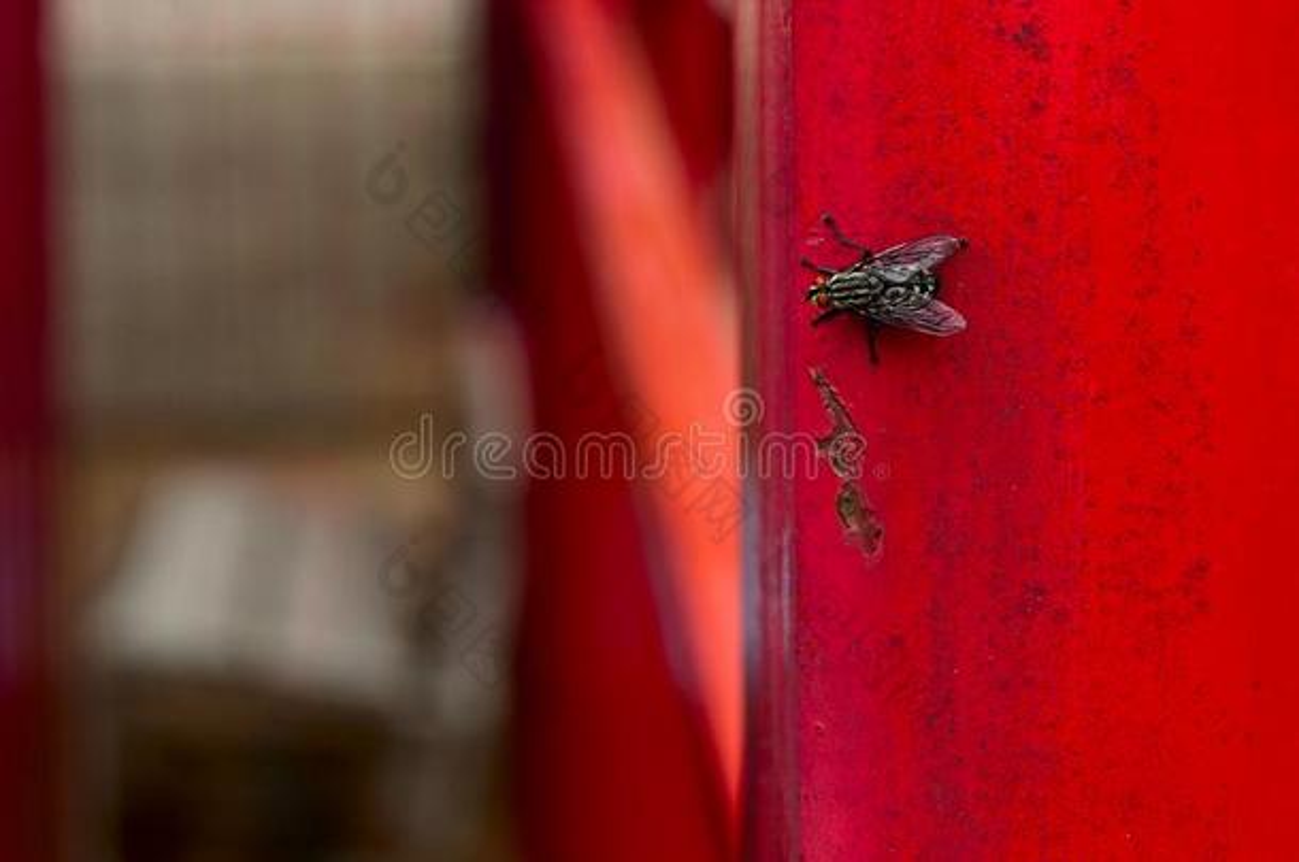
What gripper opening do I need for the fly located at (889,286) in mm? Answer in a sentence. The estimated width of the fly located at (889,286) is 9 millimeters.
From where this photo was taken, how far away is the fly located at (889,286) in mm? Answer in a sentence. The camera sees the fly located at (889,286) at a depth of 205 millimeters.
